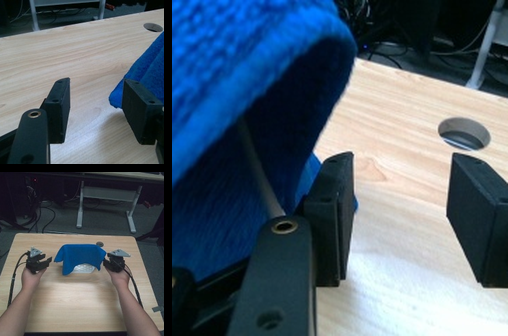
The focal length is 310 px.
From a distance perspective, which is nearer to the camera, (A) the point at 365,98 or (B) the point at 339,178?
(B) the point at 339,178

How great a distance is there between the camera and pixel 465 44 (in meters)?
1.70

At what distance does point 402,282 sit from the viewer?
0.18 metres

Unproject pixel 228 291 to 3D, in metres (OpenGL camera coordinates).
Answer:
(-0.024, -0.027, -0.069)

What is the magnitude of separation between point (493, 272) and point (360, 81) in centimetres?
29.9

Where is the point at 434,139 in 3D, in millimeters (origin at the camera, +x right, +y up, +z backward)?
(88, 27, -275)

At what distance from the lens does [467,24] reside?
1629 mm

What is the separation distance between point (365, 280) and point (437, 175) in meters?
0.11

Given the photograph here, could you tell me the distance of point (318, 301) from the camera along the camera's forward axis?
179mm

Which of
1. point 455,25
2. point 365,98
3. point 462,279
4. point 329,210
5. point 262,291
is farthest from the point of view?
point 455,25

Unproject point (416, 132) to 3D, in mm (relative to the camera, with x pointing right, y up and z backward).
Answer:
(73, 34, -283)

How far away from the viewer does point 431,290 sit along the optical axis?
17.9cm

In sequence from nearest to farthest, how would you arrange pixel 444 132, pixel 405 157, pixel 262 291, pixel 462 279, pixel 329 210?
1. pixel 262 291
2. pixel 329 210
3. pixel 462 279
4. pixel 405 157
5. pixel 444 132

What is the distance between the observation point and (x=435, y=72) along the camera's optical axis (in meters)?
1.60

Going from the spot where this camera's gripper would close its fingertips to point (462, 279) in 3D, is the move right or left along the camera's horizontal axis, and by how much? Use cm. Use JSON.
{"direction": "right", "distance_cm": 5.4}

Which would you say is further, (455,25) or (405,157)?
(455,25)

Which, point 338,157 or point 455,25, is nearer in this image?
point 338,157

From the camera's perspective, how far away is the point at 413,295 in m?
0.18

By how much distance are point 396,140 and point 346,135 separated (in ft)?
0.15

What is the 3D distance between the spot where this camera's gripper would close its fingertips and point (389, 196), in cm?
12.2

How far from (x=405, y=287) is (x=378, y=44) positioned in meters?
1.84

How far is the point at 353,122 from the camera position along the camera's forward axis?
29.6 cm

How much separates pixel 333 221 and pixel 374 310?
12.3cm

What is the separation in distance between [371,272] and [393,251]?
0.02 meters

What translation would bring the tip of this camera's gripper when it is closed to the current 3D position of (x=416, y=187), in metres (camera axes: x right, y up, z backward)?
(0.038, -0.009, -0.125)

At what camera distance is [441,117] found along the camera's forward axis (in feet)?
0.98

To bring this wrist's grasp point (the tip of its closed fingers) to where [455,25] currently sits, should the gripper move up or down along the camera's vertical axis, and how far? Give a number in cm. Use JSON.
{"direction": "up", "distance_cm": 82.7}
